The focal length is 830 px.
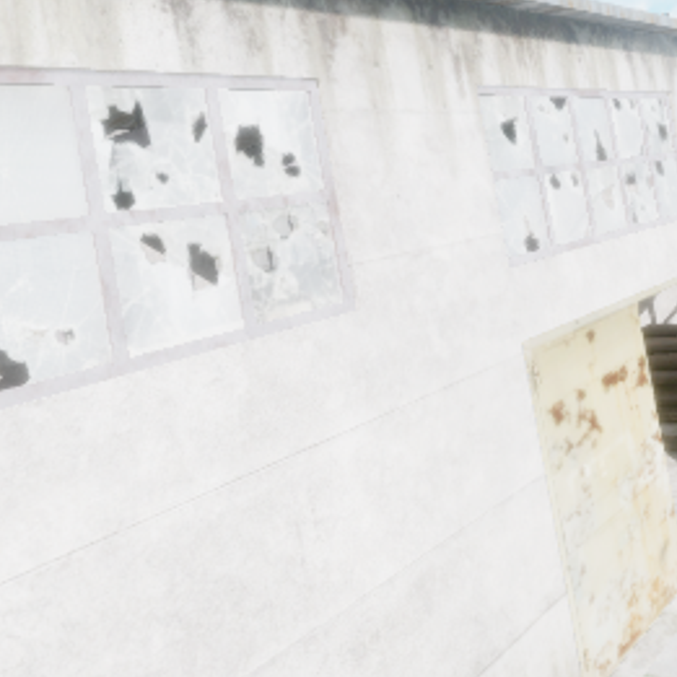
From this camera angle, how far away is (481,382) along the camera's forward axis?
8642 millimetres

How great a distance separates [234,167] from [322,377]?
60.3 feet

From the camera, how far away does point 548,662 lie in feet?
30.2

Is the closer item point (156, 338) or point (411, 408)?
point (411, 408)

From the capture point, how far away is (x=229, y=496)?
21.3 ft

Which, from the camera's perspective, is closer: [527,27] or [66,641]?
[66,641]

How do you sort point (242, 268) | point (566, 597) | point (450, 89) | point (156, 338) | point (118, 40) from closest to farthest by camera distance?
point (118, 40), point (242, 268), point (450, 89), point (566, 597), point (156, 338)

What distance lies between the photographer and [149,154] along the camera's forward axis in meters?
20.4

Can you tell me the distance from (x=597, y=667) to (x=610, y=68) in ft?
25.3

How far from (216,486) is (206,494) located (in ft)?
0.32

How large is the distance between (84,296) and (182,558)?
3025 centimetres

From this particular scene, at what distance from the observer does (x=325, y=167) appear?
7327 millimetres

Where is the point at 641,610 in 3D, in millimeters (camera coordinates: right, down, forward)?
(3817, 3307, 10612)

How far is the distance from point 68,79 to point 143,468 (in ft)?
8.76

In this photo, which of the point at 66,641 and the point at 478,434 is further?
the point at 478,434

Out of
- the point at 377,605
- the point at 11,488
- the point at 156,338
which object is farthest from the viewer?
the point at 156,338

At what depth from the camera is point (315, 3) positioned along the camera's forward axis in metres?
7.22

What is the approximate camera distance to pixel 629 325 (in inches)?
430

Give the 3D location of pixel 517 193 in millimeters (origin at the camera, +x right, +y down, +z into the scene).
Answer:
(5772, -4691, 25738)

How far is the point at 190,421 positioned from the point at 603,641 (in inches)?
243

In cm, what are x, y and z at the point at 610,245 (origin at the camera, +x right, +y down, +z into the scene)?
(370, -127, 1081)

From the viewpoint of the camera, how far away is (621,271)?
11.0 m

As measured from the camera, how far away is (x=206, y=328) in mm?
25986
